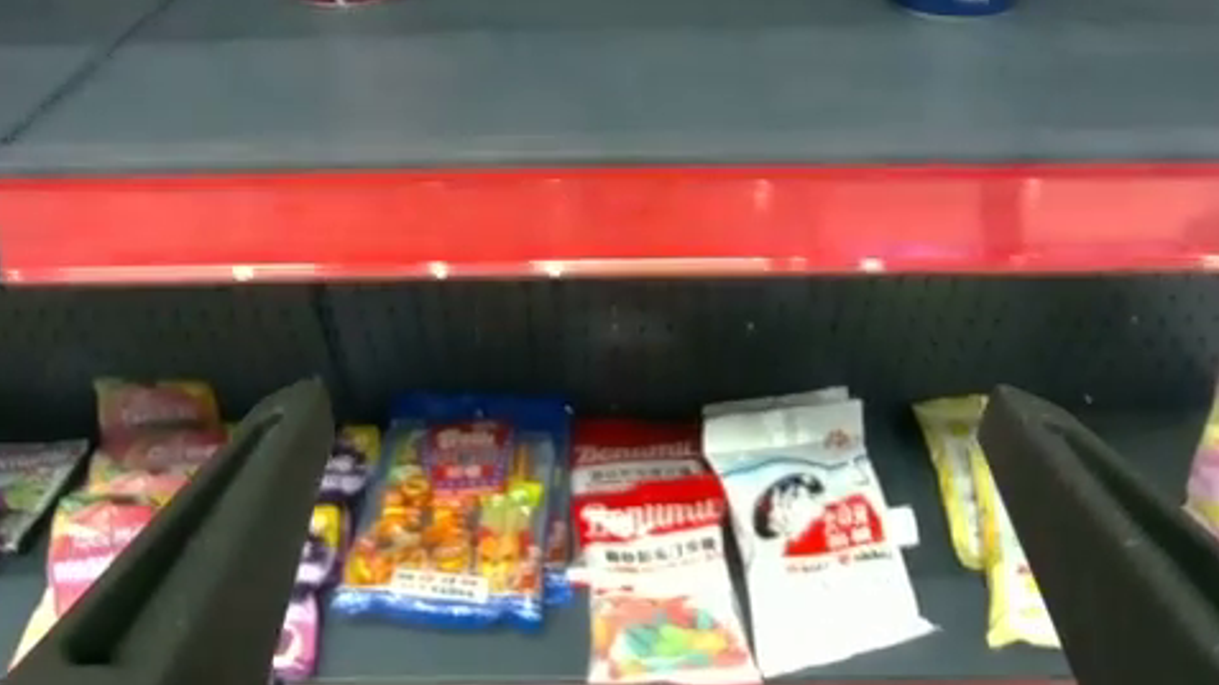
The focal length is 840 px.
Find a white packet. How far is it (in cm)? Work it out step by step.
Location: (813, 522)
Edge pixels: (784, 409), (848, 657)
Span in the image = √((848 − 784)² + (657 − 409)²) = 256 px
Actual span ≈ 21.4 cm
Depth = focal length × actual span ÷ span in the image = 840 × 21.4 ÷ 256 = 70.2 cm
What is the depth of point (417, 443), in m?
0.734
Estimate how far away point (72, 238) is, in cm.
32.7
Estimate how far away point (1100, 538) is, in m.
0.095
